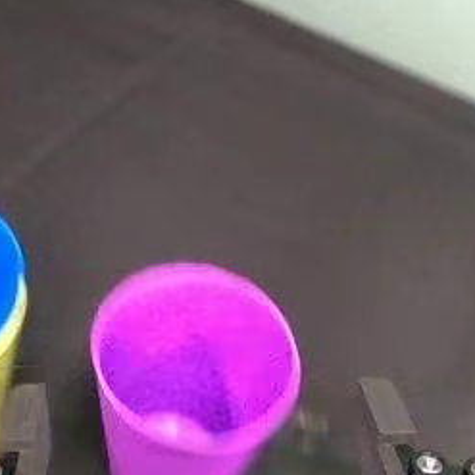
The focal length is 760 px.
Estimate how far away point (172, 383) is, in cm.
28.9
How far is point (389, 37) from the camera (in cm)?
80.4
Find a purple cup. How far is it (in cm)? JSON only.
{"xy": [195, 358], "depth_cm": 27.8}
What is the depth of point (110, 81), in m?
0.47
